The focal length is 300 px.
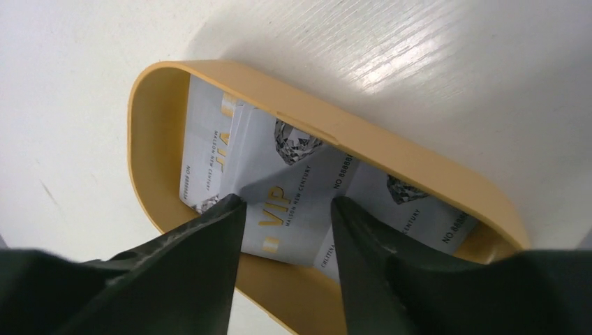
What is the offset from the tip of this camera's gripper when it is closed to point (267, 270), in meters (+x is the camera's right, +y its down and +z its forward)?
(-0.012, 0.039, 0.015)

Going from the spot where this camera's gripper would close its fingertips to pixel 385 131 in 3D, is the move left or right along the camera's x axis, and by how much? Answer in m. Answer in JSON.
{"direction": "right", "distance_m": 0.041}

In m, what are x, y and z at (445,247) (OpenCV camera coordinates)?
(0.062, 0.033, 0.122)

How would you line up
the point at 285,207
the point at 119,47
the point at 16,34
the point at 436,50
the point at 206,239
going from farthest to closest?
1. the point at 16,34
2. the point at 119,47
3. the point at 285,207
4. the point at 436,50
5. the point at 206,239

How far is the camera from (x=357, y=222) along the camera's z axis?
10.5 cm

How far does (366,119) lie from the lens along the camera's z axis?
137 millimetres

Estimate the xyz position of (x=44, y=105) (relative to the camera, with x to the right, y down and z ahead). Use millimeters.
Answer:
(-231, -57, 275)

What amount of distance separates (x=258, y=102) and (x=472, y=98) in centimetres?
8.2

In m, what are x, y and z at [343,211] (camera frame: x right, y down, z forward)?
(0.020, 0.018, 0.122)

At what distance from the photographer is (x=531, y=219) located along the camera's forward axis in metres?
0.118

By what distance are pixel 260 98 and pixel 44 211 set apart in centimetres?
39.3

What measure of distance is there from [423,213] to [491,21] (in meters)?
0.074

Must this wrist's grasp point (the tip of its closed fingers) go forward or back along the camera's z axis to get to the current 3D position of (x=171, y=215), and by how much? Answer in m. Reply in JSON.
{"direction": "forward", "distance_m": 0.028}

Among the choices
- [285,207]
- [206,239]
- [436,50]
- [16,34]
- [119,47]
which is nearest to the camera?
[206,239]

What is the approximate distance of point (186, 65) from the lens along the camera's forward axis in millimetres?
120

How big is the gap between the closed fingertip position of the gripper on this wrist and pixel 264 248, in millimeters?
30

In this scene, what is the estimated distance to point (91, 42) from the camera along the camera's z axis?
213 millimetres

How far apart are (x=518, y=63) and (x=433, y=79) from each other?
0.027m

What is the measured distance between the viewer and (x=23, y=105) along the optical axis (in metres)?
0.296

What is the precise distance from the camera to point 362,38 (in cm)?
12.6

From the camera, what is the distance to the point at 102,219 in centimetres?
29.6

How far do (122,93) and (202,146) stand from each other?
0.102 metres

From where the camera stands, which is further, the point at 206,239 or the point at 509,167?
the point at 509,167

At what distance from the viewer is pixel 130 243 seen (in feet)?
0.933

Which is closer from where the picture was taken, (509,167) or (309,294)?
(509,167)

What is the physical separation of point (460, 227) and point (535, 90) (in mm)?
56

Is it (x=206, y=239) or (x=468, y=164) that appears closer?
(x=206, y=239)
